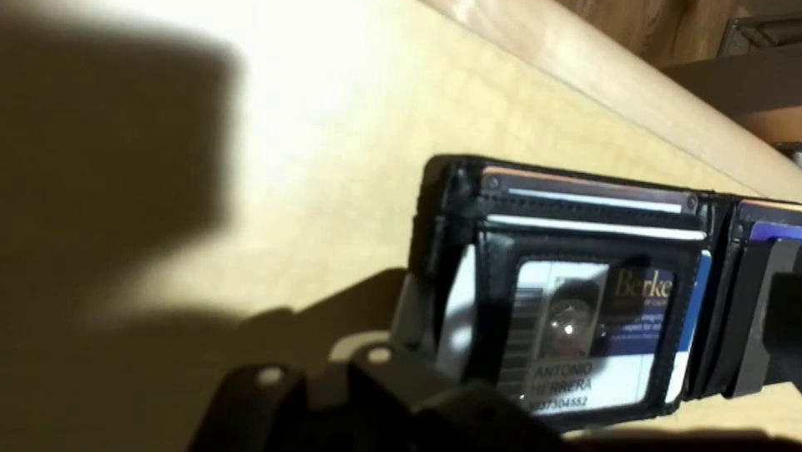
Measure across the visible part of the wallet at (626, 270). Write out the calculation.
Physical span ≈ 7.5 cm
Edge pixels: (604, 425), (639, 182)
Apparent span = √((639 - 604)² + (425 - 182)²) = 246 px
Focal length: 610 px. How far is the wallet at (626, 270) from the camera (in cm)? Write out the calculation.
Distance = focal length × physical span / apparent span = 610 × 7.5 / 246 = 18.6 cm
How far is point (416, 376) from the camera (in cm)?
10.9
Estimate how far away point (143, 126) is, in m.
0.123
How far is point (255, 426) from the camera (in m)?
0.094
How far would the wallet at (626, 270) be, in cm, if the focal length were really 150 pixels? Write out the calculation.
Distance = focal length × physical span / apparent span = 150 × 7.5 / 246 = 4.6 cm
